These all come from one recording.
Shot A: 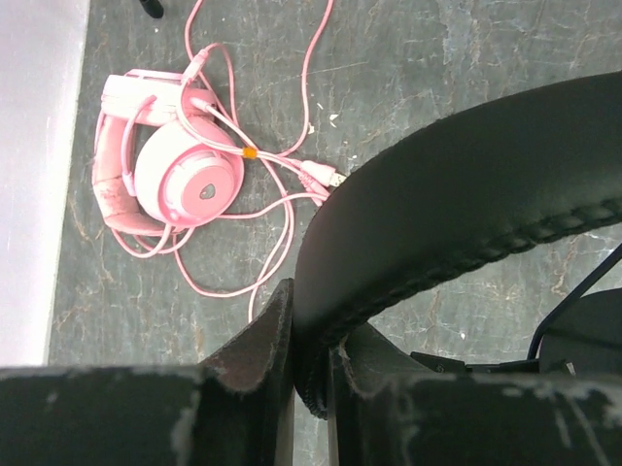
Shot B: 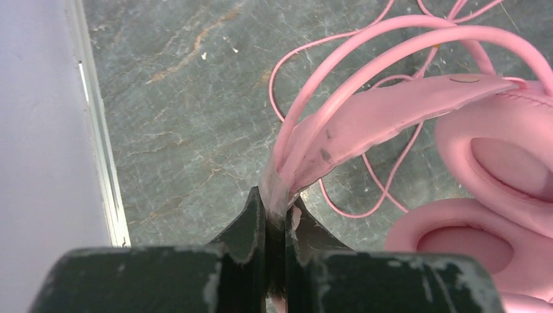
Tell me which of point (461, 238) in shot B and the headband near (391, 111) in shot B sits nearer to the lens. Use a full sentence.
Out of point (461, 238) in shot B and the headband near (391, 111) in shot B, closest to the camera is the headband near (391, 111) in shot B.
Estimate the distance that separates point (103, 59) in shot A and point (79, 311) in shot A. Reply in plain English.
Straight-line distance, point (103, 59) in shot A to point (79, 311) in shot A: 34.6 cm.
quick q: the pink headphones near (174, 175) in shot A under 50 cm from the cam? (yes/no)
Yes.
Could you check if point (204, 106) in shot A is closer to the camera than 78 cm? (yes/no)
Yes.
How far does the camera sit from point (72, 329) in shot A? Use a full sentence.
The estimated depth of point (72, 329) in shot A from the camera is 61.2 cm.
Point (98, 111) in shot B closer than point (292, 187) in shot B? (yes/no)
No.
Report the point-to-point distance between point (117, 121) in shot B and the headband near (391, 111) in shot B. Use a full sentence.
Point (117, 121) in shot B and the headband near (391, 111) in shot B sit about 44.0 cm from each other.
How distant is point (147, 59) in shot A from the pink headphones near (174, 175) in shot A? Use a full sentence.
The straight-line distance between the pink headphones near (174, 175) in shot A and point (147, 59) in shot A is 20.7 cm.
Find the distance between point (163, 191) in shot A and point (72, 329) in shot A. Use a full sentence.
Measured point to point, point (163, 191) in shot A and point (72, 329) in shot A are 37.2 cm apart.
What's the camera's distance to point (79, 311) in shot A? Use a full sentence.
In camera coordinates, point (79, 311) in shot A has a depth of 59.9 cm.
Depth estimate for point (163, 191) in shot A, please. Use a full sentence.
Measured from the camera, point (163, 191) in shot A is 36.8 cm away.
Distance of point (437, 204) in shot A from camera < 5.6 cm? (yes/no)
No.
